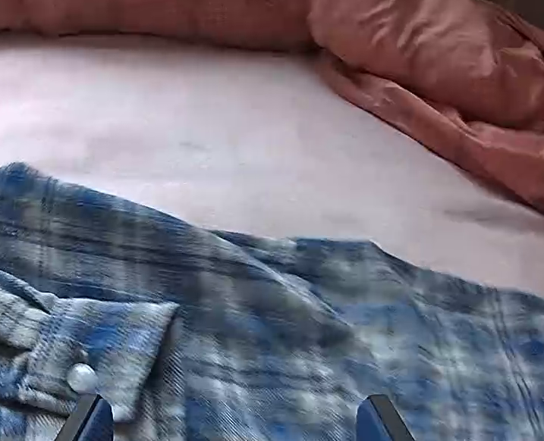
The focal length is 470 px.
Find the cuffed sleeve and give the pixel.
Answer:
(92, 350)

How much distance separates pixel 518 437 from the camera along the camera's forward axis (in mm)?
201

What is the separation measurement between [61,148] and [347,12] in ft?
1.307

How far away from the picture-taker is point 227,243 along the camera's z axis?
0.227 meters

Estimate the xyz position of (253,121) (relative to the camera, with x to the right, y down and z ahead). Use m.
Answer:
(-0.017, -0.092, 0.428)

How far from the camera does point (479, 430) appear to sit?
0.200 m

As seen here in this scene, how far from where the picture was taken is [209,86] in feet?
1.575

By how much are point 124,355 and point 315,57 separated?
0.583 meters

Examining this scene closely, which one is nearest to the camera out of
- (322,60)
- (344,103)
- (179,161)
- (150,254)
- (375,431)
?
(375,431)

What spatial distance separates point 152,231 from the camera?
8.64 inches

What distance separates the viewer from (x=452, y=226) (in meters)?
0.360

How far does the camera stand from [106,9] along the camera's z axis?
53.8 cm

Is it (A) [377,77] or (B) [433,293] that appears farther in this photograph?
(A) [377,77]

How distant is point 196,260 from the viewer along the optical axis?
21.9 centimetres

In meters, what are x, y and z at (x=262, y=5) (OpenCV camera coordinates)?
(-0.008, -0.302, 0.604)

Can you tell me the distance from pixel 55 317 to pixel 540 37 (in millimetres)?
718

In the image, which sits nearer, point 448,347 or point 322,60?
point 448,347

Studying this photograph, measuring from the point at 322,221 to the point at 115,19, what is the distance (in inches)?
16.82
